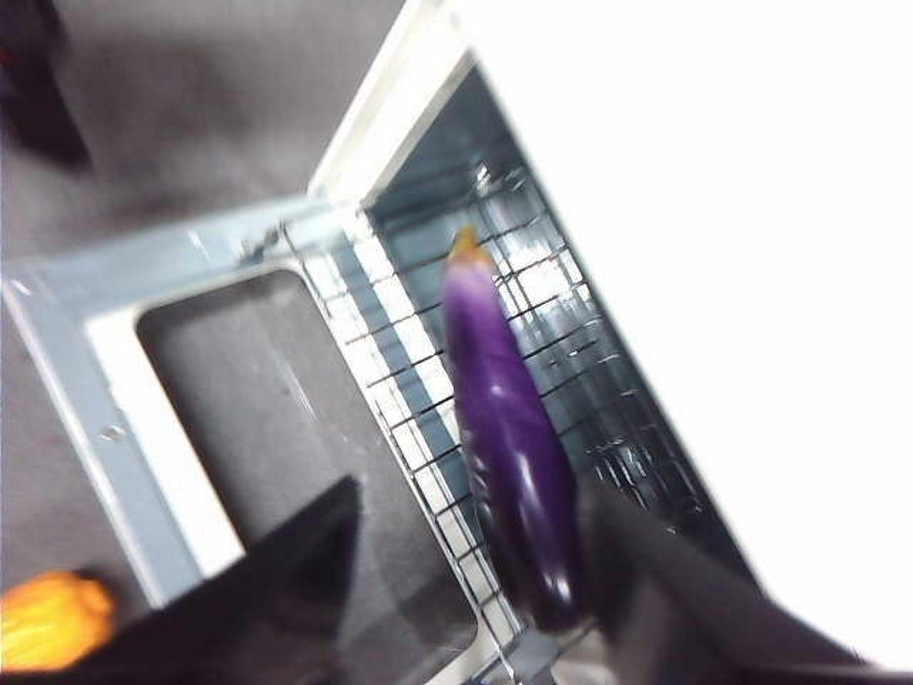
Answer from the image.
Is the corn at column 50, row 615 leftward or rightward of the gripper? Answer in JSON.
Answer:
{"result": "left"}
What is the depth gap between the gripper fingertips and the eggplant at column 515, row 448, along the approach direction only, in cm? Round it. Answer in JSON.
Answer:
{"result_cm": 12}
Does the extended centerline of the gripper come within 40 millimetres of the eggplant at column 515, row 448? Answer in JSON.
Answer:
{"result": false}
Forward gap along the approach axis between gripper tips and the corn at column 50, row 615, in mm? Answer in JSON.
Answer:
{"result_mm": 89}
